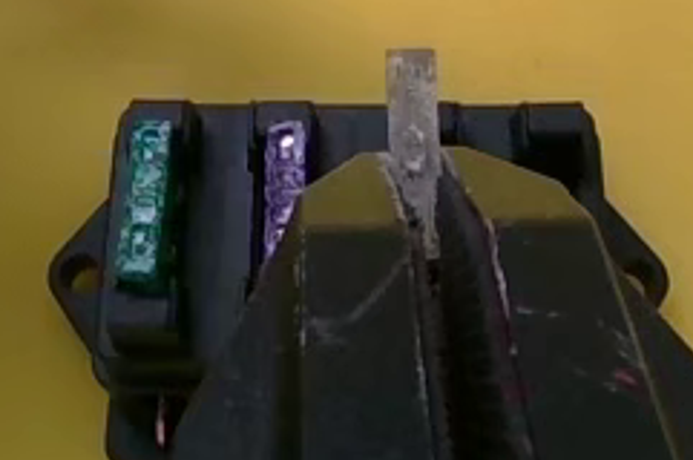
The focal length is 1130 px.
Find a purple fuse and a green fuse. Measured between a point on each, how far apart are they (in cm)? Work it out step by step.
Purple fuse: at (288, 139), depth ≈ 14.1 cm
Green fuse: at (139, 268), depth ≈ 13.2 cm
Offset in the image plane ≈ 2.3 cm
Depth offset = 14.1 - 13.2 = 0.9 cm
Straight-line distance = √(offset in the image plane² + depth offset²) = √(2.3² + 0.9²) = 2.5 cm
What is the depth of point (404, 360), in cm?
6.8
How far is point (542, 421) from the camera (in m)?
0.063
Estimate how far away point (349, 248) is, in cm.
7.7
